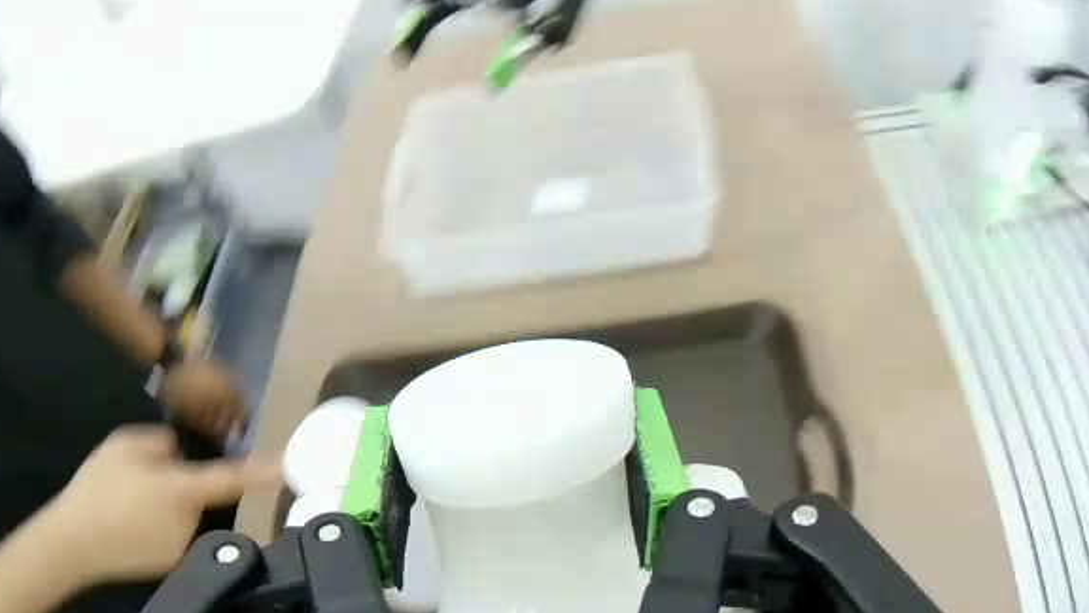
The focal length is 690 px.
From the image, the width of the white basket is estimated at 30.0 cm.
